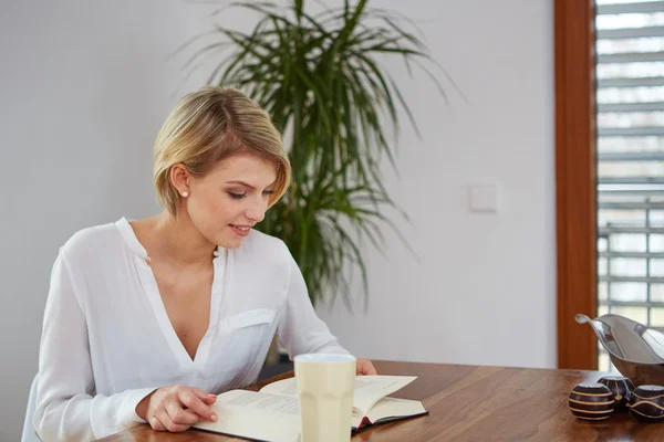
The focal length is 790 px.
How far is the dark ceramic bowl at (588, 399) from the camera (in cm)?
119.3
